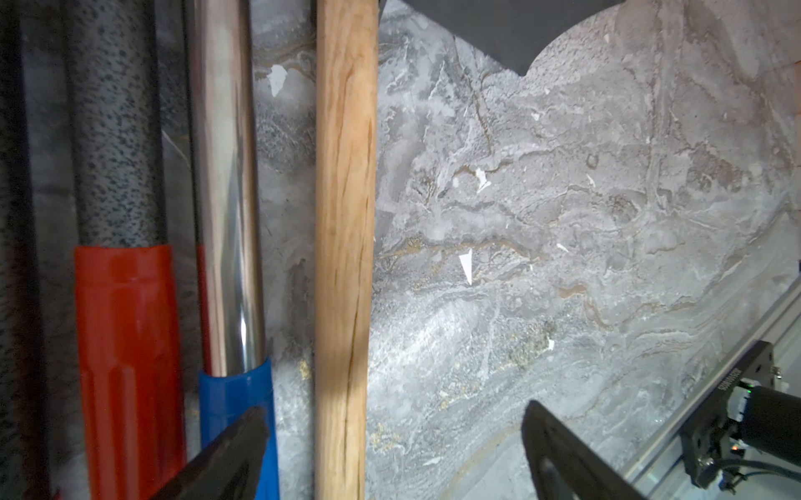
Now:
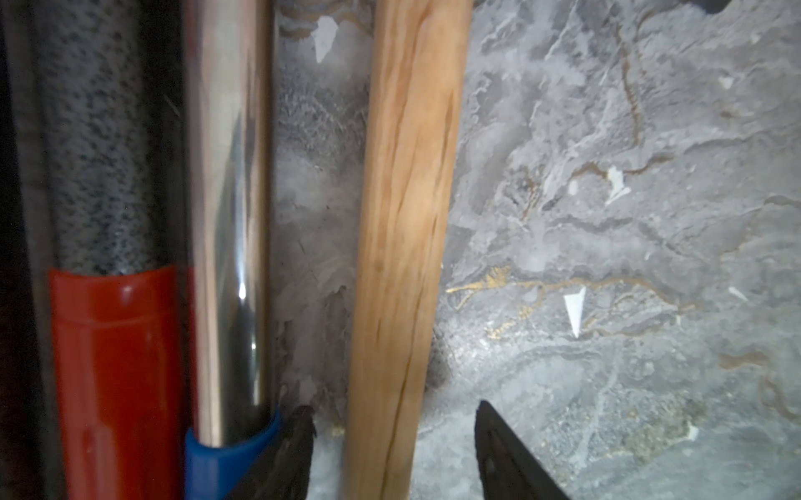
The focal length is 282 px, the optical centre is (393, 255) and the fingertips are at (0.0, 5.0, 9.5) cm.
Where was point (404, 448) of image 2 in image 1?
[360, 366]
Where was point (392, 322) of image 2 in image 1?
[344, 270]
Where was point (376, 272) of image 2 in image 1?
[331, 236]
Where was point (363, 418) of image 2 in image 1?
[329, 345]
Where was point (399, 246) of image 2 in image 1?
[345, 217]
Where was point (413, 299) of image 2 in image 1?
[357, 253]
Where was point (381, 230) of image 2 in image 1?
[332, 207]
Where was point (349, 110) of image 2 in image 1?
[299, 130]
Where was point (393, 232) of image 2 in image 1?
[340, 208]
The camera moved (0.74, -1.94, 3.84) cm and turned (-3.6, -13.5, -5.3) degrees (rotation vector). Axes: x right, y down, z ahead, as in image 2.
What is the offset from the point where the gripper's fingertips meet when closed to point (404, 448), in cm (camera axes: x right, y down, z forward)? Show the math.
Match in image 1: (360, 366)
Lens distortion: small
Corrected for the turn = (360, 366) rotated by (3.6, 13.5, 5.3) degrees = (418, 345)
Disparity in y = 345 - 448 = -103 px
Pixels from centre = 345 - 255 = 90 px
Depth = (focal length * move down - pixels from centre * move ahead) / disparity = (282 * (-1.94) - 90 * 3.84) / (-103) = (-547.08 - 345.6) / (-103) = -892.68 / (-103) = 8.7 cm
Right of the camera ≈ 0.3 cm
Down from the camera ≈ 5.6 cm
Offset = (right, down, depth) - fingertips = (0.3, 5.6, 8.7) - (0.0, 5.0, 9.5) = (0.3, 0.6, -0.8) cm
Between the fingers? yes
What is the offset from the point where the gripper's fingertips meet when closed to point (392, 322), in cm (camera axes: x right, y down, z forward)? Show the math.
Match in image 1: (344, 270)
Lens distortion: small
Corrected for the turn = (344, 270) rotated by (3.6, 13.5, 5.3) degrees = (411, 251)
Disparity in y = 251 - 322 = -71 px
Pixels from centre = 251 - 255 = -4 px
Depth = (focal length * move down - pixels from centre * move ahead) / disparity = (282 * (-1.94) - (-4) * 3.84) / (-71) = (-547.08 - (-15.36)) / (-71) = -531.72 / (-71) = 7.5 cm
Right of the camera = (x - centre x) * depth / focal length = (392 - 393) * 7.5 / 282 = 0.0 cm
Down from the camera = (y - centre y) * depth / focal length = (322 - 255) * 7.5 / 282 = 1.8 cm
Offset = (right, down, depth) - fingertips = (0.0, 1.8, 7.5) - (0.0, 5.0, 9.5) = (0.0, -3.2, -2.0) cm
Between the fingers? no
